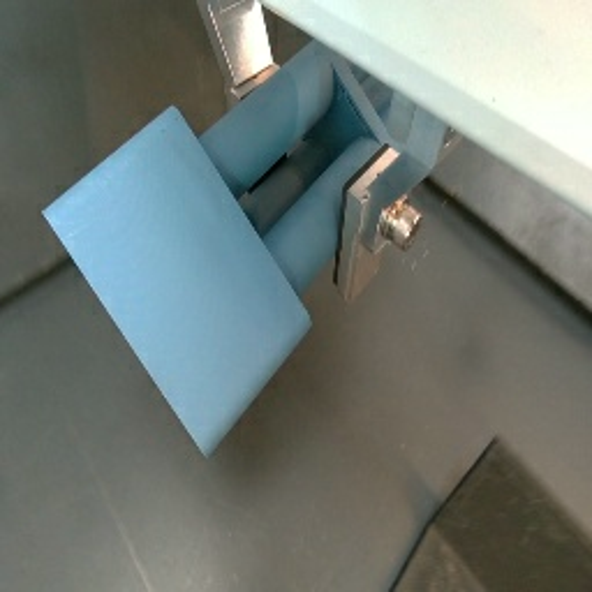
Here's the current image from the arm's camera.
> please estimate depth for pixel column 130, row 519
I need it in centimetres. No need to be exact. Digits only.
16
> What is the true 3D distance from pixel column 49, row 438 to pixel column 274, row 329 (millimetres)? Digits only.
138
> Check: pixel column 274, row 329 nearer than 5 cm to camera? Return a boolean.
false
